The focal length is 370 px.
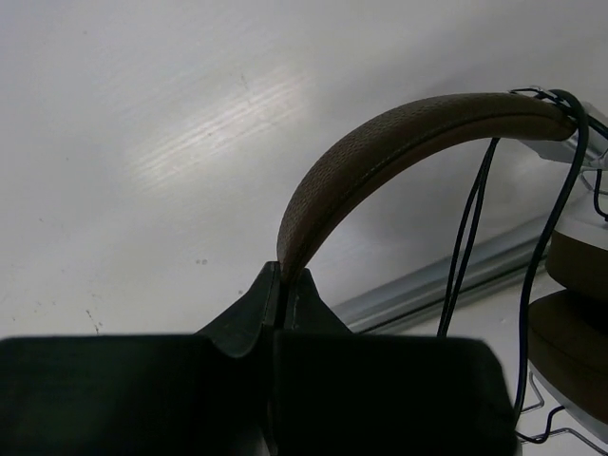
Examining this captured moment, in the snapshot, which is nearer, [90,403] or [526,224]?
[90,403]

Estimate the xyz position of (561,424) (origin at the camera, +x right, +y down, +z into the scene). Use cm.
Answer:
(23.0, 17.2, 33.0)

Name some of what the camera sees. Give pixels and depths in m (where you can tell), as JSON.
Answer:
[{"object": "brown headband", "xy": [408, 133], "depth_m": 0.115}, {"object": "thin black cable", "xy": [465, 228]}, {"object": "earcups", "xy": [575, 313], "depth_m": 0.184}]

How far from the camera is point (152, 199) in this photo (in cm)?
28.5

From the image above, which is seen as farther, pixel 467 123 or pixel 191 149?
pixel 191 149

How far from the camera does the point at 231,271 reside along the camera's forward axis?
0.30 metres

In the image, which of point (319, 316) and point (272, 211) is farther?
point (272, 211)

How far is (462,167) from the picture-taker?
26.5 centimetres

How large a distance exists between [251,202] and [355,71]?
0.12m

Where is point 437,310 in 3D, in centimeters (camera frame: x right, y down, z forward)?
(10.9, 6.4, 30.4)

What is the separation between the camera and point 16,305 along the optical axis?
32.4 cm

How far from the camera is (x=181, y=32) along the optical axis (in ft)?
0.81

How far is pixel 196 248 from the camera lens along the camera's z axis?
0.975ft

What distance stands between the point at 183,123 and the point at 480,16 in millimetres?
208

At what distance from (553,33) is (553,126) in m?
0.16

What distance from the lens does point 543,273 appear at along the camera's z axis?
28.6 centimetres

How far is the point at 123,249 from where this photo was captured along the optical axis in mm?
301

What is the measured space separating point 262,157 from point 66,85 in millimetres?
147
